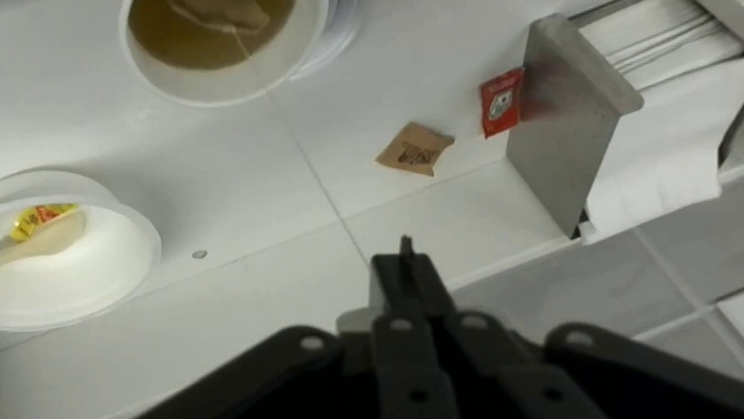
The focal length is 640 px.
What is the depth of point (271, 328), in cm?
58.5
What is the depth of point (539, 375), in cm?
10.3
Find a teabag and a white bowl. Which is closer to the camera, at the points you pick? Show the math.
Teabag: pixel (216, 4), depth ≈ 32.3 cm
White bowl: pixel (44, 292), depth ≈ 49.9 cm
Compare the depths: 32.3 < 49.9
Answer: teabag
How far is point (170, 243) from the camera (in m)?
0.563
